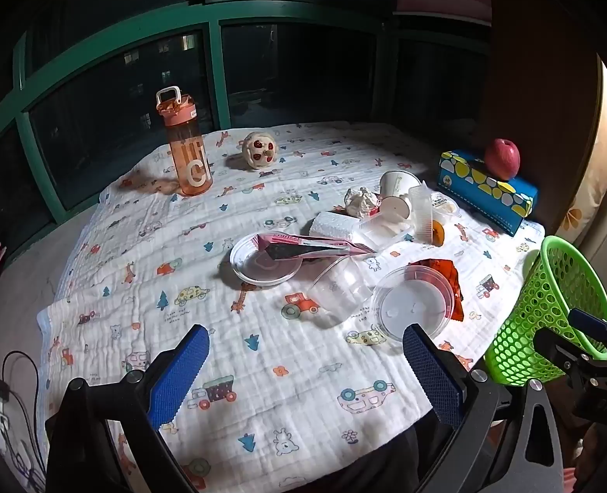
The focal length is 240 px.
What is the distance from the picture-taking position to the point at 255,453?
0.148 m

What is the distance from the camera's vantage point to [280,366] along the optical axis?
218 millimetres

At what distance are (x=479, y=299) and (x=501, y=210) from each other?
0.754ft

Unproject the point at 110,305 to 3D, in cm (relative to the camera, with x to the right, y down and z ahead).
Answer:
(-28.9, 8.4, 26.4)

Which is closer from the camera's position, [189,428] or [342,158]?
[189,428]

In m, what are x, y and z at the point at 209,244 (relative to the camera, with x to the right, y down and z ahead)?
(-0.146, -0.004, 0.353)

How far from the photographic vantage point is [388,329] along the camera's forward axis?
240mm

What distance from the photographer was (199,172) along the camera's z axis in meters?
0.442

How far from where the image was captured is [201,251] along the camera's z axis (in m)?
0.343

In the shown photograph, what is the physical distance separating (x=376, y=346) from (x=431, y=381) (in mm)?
162

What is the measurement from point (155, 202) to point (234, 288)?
1.096ft

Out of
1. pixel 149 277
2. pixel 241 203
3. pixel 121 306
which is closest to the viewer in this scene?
pixel 121 306

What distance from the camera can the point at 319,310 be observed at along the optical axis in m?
0.267

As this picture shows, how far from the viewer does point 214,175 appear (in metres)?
0.533

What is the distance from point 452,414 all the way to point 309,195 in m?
0.424

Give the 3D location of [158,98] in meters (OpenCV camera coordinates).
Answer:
(-0.264, -0.276, 0.317)

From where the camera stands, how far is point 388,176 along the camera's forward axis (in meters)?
0.400

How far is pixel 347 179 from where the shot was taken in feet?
1.617

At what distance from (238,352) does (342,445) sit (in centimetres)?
14.2

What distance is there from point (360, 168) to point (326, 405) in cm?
49.7

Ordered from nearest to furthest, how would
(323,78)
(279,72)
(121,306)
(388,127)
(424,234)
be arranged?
1. (121,306)
2. (424,234)
3. (279,72)
4. (323,78)
5. (388,127)

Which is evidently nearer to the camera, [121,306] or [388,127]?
[121,306]

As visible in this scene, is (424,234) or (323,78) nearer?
(424,234)
